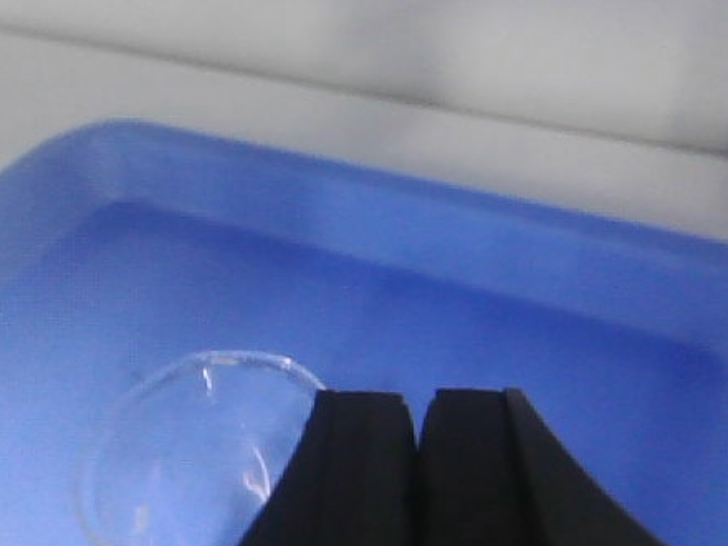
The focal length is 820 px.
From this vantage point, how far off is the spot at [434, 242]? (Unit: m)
Somewhere near 0.327 meters.
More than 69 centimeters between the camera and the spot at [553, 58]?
no
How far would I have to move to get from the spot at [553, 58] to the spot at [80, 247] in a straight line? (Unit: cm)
Estimated: 23.8 centimeters.
